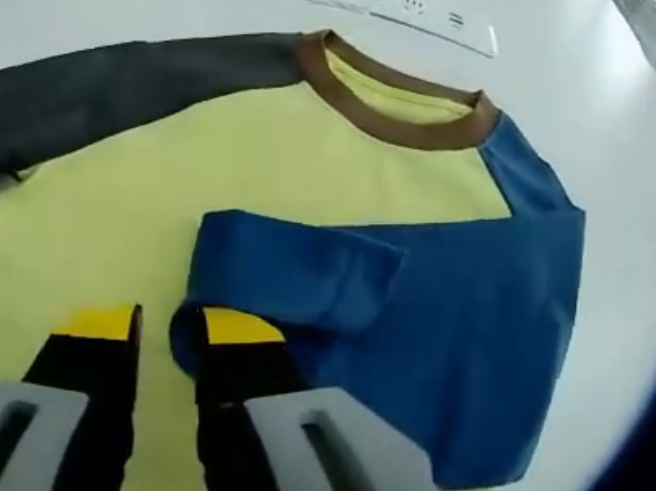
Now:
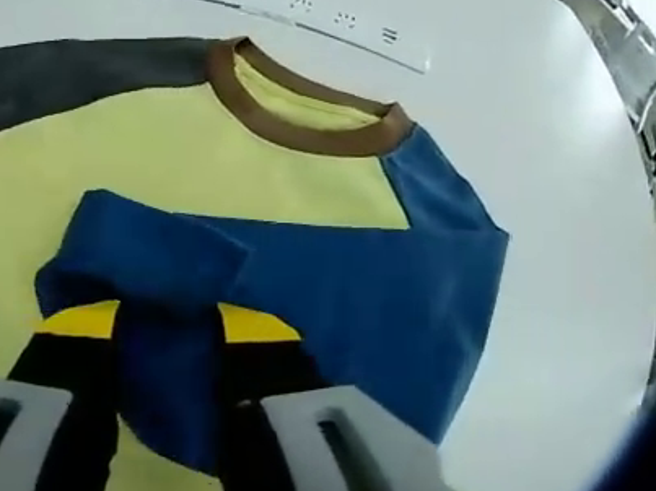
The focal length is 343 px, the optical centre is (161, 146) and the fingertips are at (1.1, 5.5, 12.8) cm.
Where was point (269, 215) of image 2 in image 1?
[392, 217]
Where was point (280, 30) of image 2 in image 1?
[353, 19]
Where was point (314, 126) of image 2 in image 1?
[414, 120]
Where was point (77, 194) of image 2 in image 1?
[192, 215]
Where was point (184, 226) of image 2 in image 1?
[336, 238]
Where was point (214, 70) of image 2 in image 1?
[307, 67]
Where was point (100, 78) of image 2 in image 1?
[182, 83]
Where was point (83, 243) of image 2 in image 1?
[221, 269]
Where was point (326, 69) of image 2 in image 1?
[407, 58]
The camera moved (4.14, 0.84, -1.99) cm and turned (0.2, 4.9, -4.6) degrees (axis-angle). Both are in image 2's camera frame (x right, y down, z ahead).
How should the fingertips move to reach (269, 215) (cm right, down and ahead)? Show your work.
Match in image 1: (392, 217)
Lens distortion: too large to triangulate
Depth ≈ 16.0 cm
Right of the camera ≈ 5.3 cm
Down from the camera ≈ 3.4 cm
From the fingertips = (right, down, depth) − fingertips = (5.3, 3.4, 16.0) − (1.1, 5.5, 12.8) = (4.2, -2.1, 3.2) cm
Between the fingers? no
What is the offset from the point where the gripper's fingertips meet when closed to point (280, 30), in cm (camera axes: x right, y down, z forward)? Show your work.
Match in image 1: (353, 19)
Lens distortion: too large to triangulate
Depth ≈ 25.8 cm
Right of the camera ≈ 9.7 cm
Down from the camera ≈ -9.6 cm
From the fingertips = (right, down, depth) − fingertips = (9.7, -9.6, 25.8) − (1.1, 5.5, 12.8) = (8.6, -15.1, 13.0) cm
Between the fingers? no
